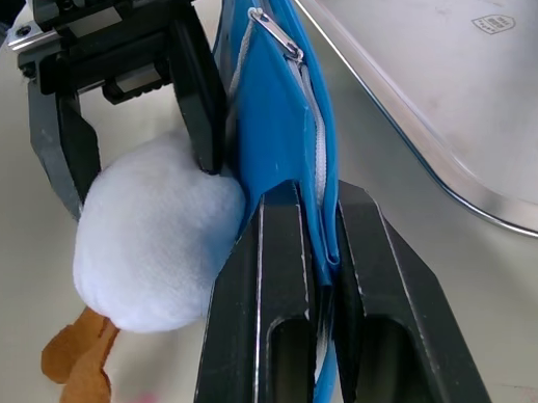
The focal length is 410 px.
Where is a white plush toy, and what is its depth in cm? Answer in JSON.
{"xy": [161, 220], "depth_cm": 11.3}
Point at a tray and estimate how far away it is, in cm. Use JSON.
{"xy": [463, 23], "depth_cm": 26.7}
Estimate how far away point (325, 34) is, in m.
0.24
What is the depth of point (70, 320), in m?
0.16
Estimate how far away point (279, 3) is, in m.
0.12
